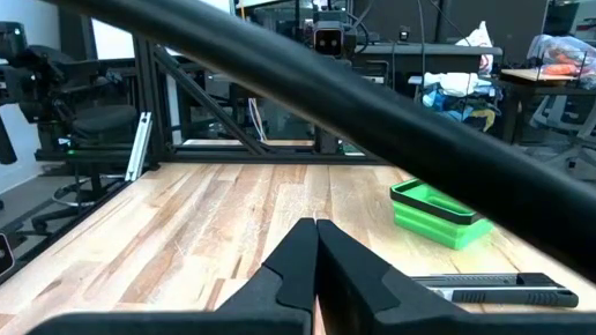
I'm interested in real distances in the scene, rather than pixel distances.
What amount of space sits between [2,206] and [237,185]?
242.8cm

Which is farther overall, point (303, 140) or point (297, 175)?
point (303, 140)

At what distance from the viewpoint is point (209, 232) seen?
49.6 centimetres

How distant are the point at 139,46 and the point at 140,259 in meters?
0.45

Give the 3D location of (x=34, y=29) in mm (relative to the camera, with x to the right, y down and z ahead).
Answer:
(-1923, -1006, 2594)

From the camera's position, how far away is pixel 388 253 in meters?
0.45

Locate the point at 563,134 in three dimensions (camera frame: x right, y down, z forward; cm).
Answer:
(217.4, -27.0, 312.9)

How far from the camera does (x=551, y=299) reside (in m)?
0.35

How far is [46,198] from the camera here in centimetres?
239.9

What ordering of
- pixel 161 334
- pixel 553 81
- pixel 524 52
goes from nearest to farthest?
pixel 161 334, pixel 553 81, pixel 524 52

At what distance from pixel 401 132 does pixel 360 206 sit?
0.54 metres

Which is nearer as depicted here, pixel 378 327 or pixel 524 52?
pixel 378 327

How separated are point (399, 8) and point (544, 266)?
10.275 ft

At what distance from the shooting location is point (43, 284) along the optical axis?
0.39 metres

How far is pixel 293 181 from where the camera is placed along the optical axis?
668 millimetres

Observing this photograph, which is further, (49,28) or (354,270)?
(49,28)

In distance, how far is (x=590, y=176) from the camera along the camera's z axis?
2.98 m

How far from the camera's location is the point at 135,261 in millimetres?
430

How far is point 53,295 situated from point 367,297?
0.42 metres

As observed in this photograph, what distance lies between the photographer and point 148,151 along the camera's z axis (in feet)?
2.53

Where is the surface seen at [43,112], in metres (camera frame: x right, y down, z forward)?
(-0.542, -0.117, 0.759)

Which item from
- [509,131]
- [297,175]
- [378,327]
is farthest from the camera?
[509,131]

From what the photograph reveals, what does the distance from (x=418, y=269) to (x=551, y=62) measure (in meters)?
2.43
